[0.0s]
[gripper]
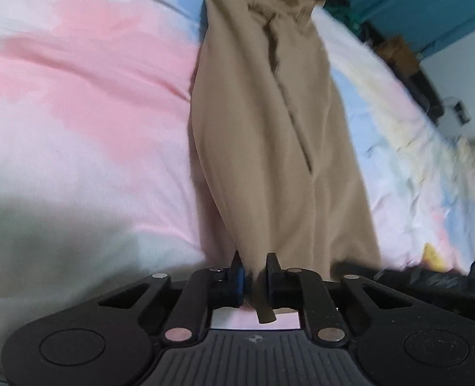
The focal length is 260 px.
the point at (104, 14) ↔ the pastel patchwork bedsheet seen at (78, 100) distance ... 10.2 cm
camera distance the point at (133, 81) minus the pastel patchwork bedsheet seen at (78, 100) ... 2.8 cm
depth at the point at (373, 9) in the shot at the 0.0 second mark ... 133.4 cm
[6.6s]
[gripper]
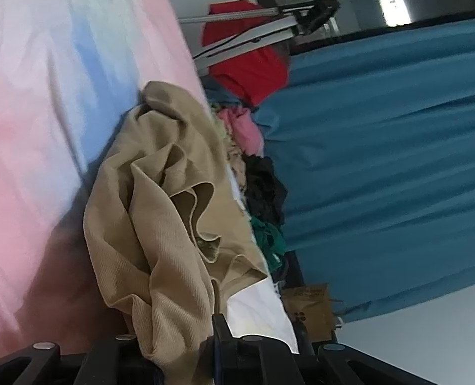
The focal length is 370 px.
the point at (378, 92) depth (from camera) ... 166.8 cm
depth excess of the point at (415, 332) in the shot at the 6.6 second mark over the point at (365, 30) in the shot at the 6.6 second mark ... 28.7 cm
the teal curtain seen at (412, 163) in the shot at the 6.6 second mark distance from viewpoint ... 182.2 cm
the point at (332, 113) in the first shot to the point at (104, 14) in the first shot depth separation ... 13.2 cm
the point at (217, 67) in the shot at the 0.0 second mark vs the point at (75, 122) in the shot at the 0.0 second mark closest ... the point at (75, 122) in the shot at the 0.0 second mark
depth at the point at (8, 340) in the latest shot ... 12.8 cm
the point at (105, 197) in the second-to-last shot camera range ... 13.8 cm
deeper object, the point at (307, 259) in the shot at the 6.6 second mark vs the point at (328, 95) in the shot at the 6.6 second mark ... the point at (307, 259) in the shot at the 6.6 second mark
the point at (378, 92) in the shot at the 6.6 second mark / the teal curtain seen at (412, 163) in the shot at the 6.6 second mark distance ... 42.7 cm
